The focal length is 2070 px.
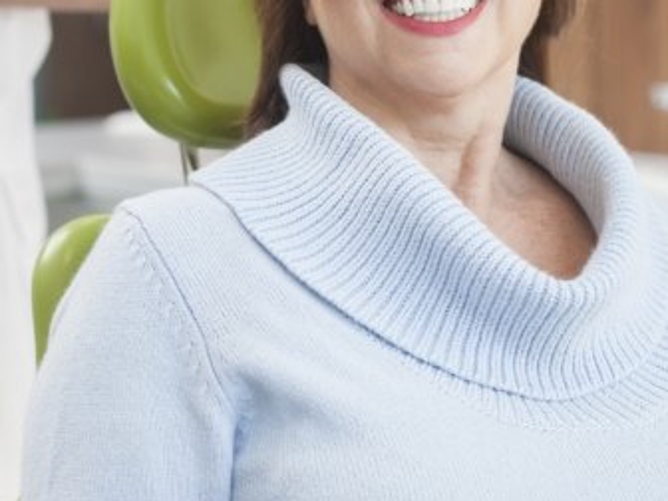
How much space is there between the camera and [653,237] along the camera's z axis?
1.39 meters

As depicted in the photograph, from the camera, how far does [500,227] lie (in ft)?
4.68

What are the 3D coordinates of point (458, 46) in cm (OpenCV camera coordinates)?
(8, -13, 135)

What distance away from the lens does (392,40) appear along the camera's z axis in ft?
4.42

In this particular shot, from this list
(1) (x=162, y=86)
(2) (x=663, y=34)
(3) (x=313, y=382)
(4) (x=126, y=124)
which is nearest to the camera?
(3) (x=313, y=382)

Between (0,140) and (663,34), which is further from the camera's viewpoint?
(663,34)

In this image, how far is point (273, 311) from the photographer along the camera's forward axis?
1222 mm

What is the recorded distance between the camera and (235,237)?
1.25 metres

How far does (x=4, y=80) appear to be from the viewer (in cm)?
199

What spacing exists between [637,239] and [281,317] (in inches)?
10.4

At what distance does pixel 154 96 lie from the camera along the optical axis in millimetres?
1445

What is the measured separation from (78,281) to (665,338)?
0.38m

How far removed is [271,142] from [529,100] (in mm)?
230

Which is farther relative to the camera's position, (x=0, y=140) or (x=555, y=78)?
(x=0, y=140)

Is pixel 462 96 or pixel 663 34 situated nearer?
pixel 462 96

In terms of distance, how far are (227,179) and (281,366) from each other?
0.51ft

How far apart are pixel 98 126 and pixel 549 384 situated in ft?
9.52

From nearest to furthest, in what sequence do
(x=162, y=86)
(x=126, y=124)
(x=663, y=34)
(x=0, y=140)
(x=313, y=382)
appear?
(x=313, y=382) < (x=162, y=86) < (x=0, y=140) < (x=663, y=34) < (x=126, y=124)

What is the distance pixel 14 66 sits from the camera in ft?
6.55

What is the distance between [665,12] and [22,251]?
1491 millimetres

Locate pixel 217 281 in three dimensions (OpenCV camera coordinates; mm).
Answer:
(-69, 18, 1221)

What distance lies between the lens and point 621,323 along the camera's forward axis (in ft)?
4.28

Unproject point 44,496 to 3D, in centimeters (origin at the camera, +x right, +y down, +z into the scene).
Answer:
(-17, 14, 119)
